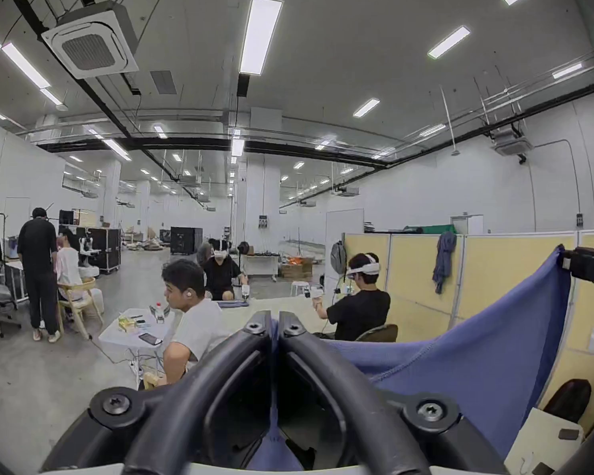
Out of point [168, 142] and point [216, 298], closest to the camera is point [216, 298].
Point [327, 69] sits four hundred thirty-seven centimetres from the camera.
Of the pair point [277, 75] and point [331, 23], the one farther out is point [277, 75].
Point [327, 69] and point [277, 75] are one hundred twenty-four centimetres apart.
